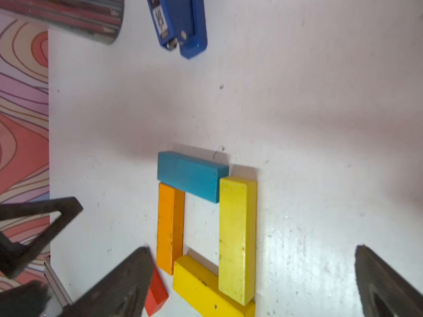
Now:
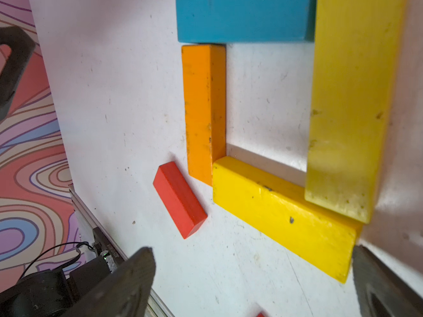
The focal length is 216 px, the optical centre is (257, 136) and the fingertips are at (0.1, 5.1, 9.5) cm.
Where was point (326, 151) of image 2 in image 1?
[227, 263]
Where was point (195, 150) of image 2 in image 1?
[162, 248]
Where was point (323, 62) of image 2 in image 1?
[223, 217]
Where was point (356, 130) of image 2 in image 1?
[236, 253]
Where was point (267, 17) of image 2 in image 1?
[200, 187]
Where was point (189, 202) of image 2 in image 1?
[155, 285]
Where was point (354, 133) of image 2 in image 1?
[236, 255]
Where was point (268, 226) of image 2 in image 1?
[203, 309]
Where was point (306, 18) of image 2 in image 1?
[216, 194]
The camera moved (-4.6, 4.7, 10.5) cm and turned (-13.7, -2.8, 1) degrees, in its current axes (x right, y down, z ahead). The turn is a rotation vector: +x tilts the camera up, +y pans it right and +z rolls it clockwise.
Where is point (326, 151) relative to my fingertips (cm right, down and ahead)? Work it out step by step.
In image 1: (227, 263)
Lens distortion: small
Without the rotation = (227, 263) rotated by (13.7, 2.8, -1) degrees = (242, 201)
Shift in x = 242 − 326 = -84 px
Pixels from centre = 242 − 257 = -15 px
Depth = (focal length × move right − pixels from centre × move ahead) ÷ shift = (216 × (-4.6) − (-15) × 10.5) ÷ (-84) = (-993.6 − (-157.5)) ÷ (-84) = -836.1 ÷ (-84) = 10.0 cm
Right of the camera = (x − centre x) × depth ÷ focal length = (326 − 257) × 10.0 ÷ 216 = 3.2 cm
Down from the camera = (y − centre y) × depth ÷ focal length = (151 − 136) × 10.0 ÷ 216 = 0.7 cm
From the fingertips = (right, down, depth) − fingertips = (3.2, 0.7, 10.0) − (0.1, 5.1, 9.5) = (3.1, -4.4, 0.5) cm
Between the fingers? no
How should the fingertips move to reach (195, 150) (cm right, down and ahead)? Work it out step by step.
In image 1: (162, 248)
Lens distortion: small, but non-square pixels can throw off triangulation
Depth by eye ≈ 15.6 cm
Right of the camera = (x − centre x) × depth ÷ focal length = (195 − 257) × 15.6 ÷ 216 = -4.5 cm
Down from the camera = (y − centre y) × depth ÷ focal length = (150 − 136) × 15.6 ÷ 216 = 1.0 cm
From the fingertips = (right, down, depth) − fingertips = (-4.5, 1.0, 15.6) − (0.1, 5.1, 9.5) = (-4.6, -4.1, 6.1) cm
Between the fingers? no
